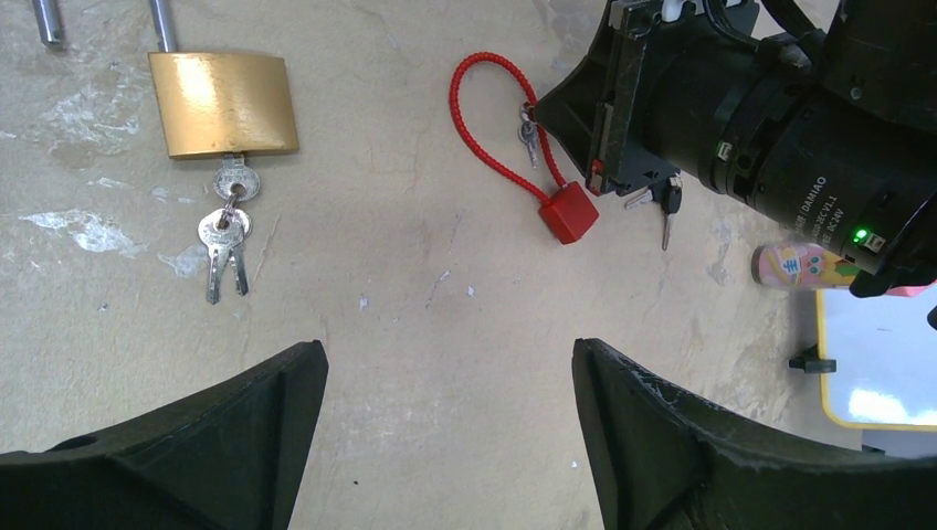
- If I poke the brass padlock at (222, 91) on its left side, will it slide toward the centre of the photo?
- yes
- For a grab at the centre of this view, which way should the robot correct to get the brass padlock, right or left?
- left
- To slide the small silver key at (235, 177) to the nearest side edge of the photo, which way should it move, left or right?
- left
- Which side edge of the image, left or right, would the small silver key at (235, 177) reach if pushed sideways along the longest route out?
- right
